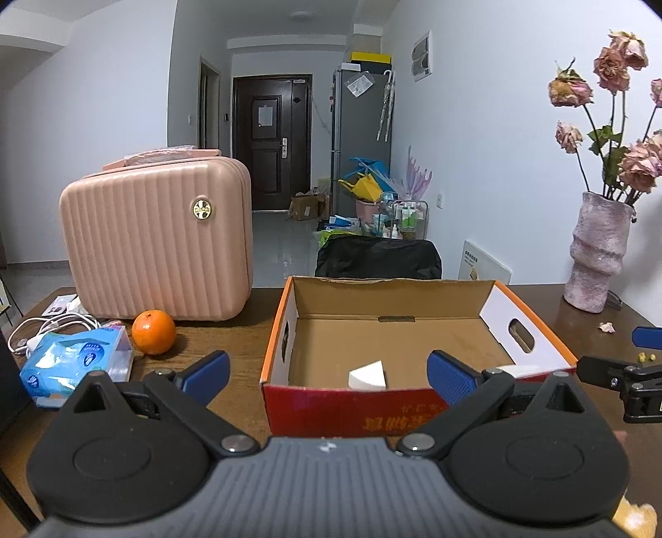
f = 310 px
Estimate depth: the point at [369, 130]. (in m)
2.68 m.
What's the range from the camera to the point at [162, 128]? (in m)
2.07 m.
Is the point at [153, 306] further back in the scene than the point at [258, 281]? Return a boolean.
False
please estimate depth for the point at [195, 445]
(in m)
0.05 m.
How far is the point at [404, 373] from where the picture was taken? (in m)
0.36 m.
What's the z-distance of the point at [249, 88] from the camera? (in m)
3.85 m.
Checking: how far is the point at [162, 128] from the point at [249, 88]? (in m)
2.36 m.
